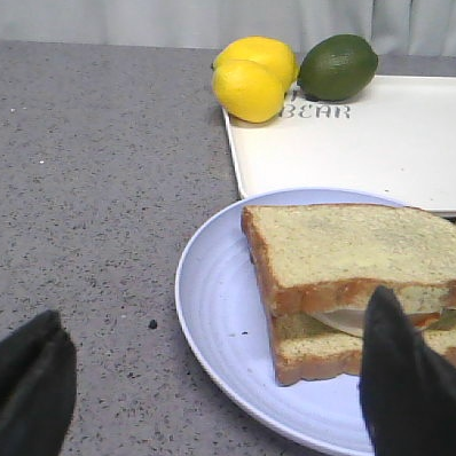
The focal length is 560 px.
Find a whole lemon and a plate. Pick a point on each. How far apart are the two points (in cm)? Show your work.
Whole lemon: pixel (248, 89), depth ~ 53.6 cm
Plate: pixel (316, 415), depth ~ 31.4 cm
Gap across the image ~ 23.9 cm
Depth gap = 53.6 - 31.4 = 22.2 cm
Total distance = sqrt(gap across the image**2 + depth gap**2) = sqrt(23.9**2 + 22.2**2) = 32.6 cm
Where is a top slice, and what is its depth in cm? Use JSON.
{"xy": [322, 256], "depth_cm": 33.1}
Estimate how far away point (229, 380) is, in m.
0.313
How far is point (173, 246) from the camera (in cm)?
42.0
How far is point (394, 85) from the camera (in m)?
0.669
